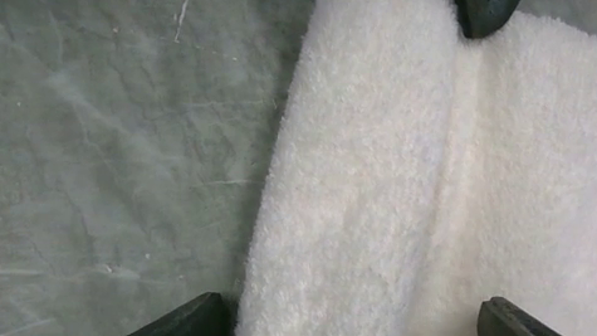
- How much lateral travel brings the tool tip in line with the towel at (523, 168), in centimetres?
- 5.1 centimetres right
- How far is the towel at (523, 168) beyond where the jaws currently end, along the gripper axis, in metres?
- 0.040 metres
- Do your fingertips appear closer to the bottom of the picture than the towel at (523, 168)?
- yes
